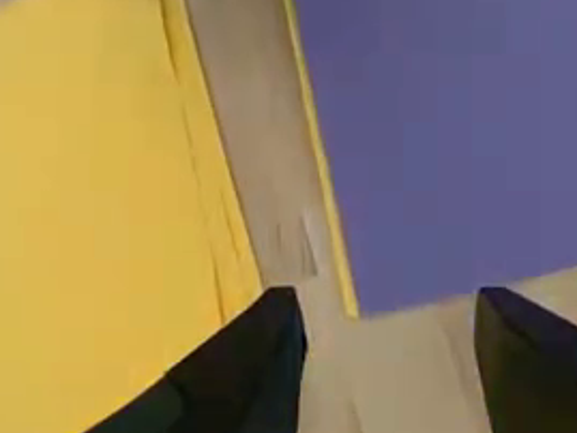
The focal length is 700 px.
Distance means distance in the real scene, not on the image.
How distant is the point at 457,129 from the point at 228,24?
4.75 inches

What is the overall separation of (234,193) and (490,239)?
114 mm

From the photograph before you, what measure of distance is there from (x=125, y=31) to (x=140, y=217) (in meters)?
0.094

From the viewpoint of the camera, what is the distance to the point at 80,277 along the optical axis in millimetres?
333

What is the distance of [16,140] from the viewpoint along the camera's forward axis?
14.01 inches

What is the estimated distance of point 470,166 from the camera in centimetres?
28.2

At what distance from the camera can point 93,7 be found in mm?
352

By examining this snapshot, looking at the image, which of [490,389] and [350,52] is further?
[350,52]

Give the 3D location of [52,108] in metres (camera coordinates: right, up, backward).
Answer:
(-0.116, 0.054, -0.352)

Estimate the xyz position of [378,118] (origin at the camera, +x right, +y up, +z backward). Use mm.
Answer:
(40, 42, -298)

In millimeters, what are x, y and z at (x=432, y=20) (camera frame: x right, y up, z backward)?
(63, 85, -296)

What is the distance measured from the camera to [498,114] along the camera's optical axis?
0.923 ft

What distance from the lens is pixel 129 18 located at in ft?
1.131

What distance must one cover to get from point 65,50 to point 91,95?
3.0cm

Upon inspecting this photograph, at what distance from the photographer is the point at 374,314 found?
288 mm

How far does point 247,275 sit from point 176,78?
0.331 ft

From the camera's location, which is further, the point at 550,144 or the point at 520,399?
the point at 550,144

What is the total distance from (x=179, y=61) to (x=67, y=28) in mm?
67

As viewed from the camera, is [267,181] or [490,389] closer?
[490,389]

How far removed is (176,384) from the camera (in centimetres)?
7.2

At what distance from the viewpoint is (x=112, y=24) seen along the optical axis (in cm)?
34.7
